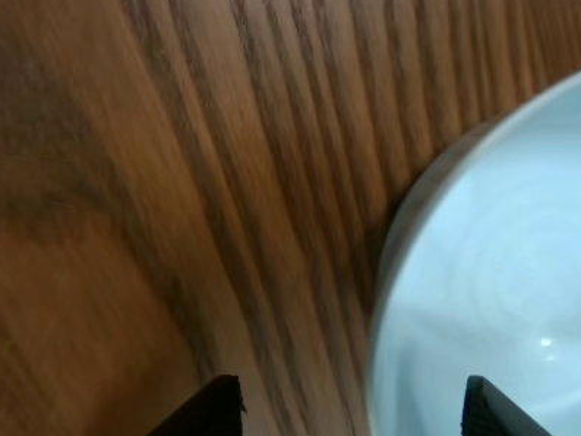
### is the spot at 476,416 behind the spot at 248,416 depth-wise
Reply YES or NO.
NO

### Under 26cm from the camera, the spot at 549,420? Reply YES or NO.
YES

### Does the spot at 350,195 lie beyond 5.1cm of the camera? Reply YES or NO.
YES

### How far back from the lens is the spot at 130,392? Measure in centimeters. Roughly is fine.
roughly 14cm

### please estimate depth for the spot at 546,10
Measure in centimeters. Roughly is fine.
roughly 11cm

